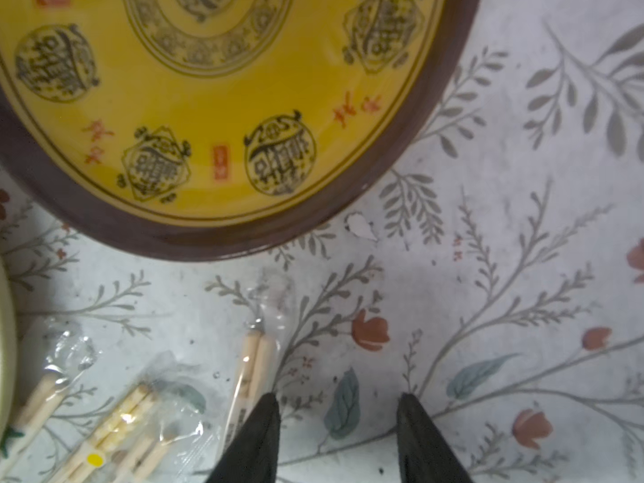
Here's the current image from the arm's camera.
Q1. i need the depth for the surface at (449,165)
A1. 8.8 cm

Q2. how far away is the surface at (417,86) from the surface at (265,432)
A2. 9.3 cm

Q3. Depth of the surface at (545,318) from the viewer?
A3. 8.7 cm

Q4. Nearer to camera: the surface at (417,86), or the surface at (350,257)?
A4. the surface at (417,86)

